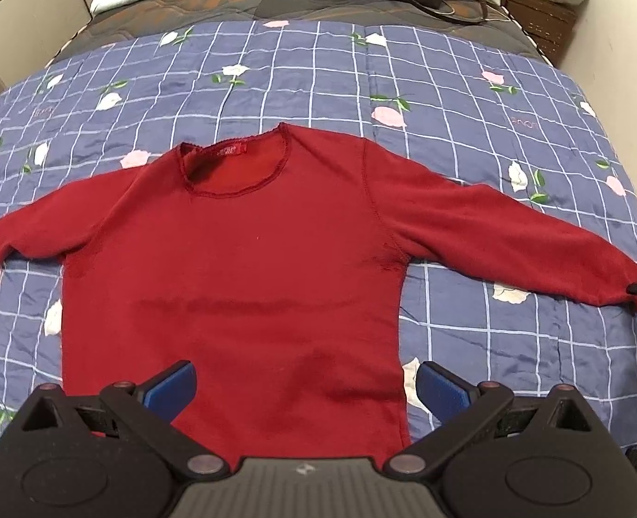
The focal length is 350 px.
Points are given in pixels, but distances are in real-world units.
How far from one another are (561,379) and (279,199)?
40.6cm

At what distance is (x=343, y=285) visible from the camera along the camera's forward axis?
1.170ft

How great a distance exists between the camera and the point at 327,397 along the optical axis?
12.15 inches

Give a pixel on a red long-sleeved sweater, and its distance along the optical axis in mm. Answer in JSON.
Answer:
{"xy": [239, 275], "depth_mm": 360}

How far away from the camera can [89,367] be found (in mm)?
315

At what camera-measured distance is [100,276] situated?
0.366 metres

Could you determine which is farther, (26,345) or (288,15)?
(288,15)

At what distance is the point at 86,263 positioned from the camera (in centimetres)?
37.6

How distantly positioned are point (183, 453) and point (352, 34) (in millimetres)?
723

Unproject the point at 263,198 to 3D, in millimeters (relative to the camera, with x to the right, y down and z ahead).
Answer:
(-66, -74, 413)

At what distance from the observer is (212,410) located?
0.984 feet

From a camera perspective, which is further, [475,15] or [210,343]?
[475,15]

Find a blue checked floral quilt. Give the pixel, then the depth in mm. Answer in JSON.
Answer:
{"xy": [304, 75], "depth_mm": 514}

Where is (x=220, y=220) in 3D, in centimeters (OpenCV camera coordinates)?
(-11.6, -4.6, 39.7)

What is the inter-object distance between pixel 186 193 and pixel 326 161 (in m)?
0.184

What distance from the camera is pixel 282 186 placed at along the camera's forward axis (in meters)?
0.420

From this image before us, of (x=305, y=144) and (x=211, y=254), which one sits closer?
(x=211, y=254)

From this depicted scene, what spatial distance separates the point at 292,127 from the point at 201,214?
172 millimetres

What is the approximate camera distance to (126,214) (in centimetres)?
40.0
